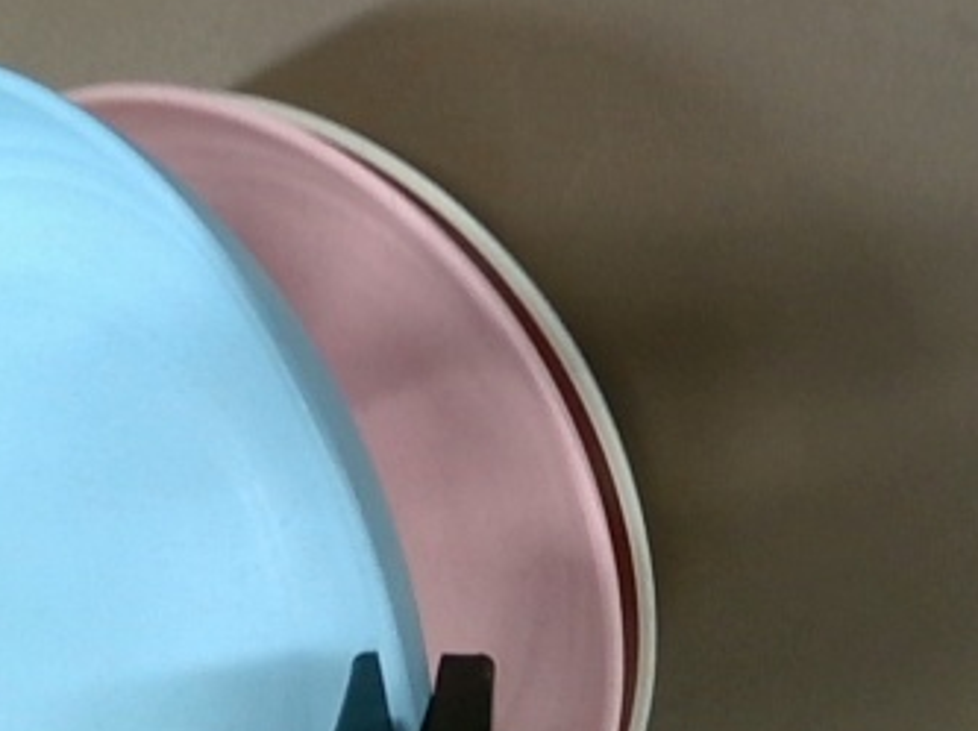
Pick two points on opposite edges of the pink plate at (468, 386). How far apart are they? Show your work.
Physical size ≈ 13.6 cm
Edges: (244, 97), (644, 722)
Size in the image = sqrt((644 - 244)^2 + (722 - 97)^2) = 742 px
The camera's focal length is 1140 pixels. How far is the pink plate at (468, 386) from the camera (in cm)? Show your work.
Depth = focal length * physical size / size in the image = 1140 * 13.6 / 742 = 20.9 cm
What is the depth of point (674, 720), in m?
0.226
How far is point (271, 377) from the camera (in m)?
0.168
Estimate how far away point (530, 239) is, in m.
0.223
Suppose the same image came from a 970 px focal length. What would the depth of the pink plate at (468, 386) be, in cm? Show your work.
Depth = focal length * physical size / size in the image = 970 * 13.6 / 742 = 17.8 cm
